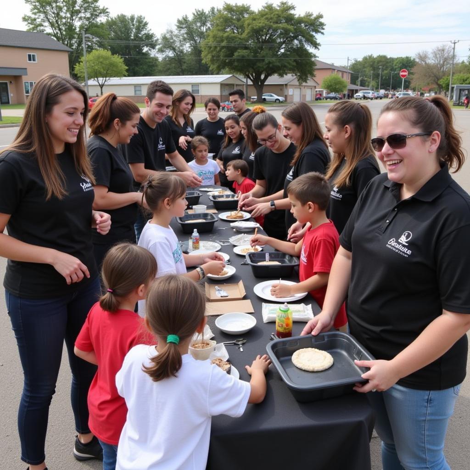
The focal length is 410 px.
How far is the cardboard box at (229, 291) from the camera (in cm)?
262.3
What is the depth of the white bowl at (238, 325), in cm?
220.5
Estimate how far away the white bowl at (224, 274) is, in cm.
284.8
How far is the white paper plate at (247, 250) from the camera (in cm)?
341.6
